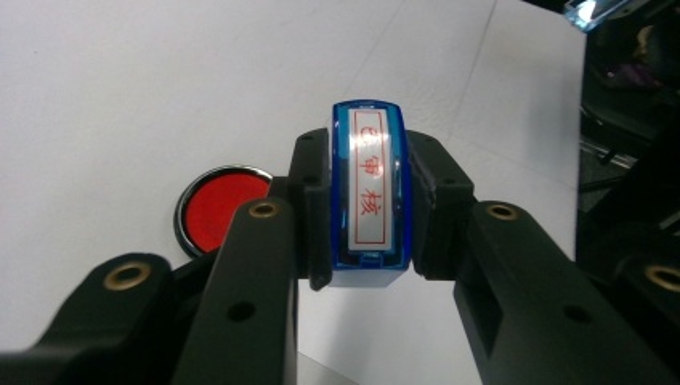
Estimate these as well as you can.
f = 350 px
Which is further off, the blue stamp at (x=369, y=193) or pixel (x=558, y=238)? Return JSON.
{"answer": "pixel (x=558, y=238)"}
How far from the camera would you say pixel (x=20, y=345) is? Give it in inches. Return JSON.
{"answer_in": 6.6}
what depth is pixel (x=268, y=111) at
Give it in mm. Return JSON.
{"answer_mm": 265}
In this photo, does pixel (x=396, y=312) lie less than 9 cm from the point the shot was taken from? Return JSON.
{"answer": false}
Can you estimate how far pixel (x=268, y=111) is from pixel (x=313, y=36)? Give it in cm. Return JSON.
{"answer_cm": 10.2}
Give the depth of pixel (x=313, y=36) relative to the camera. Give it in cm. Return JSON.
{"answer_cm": 31.8}
